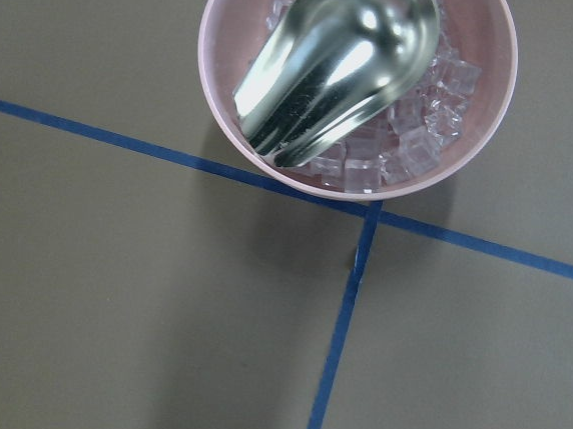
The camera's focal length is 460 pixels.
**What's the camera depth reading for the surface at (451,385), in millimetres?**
About 346 millimetres from the camera.

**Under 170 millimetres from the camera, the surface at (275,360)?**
Nope.

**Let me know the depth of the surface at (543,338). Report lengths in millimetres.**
About 349 millimetres.

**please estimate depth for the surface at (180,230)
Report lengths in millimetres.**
Maybe 374 millimetres.

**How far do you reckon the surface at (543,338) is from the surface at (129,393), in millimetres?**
Close to 317 millimetres.

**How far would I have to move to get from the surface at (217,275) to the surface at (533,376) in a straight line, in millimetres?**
Around 251 millimetres.

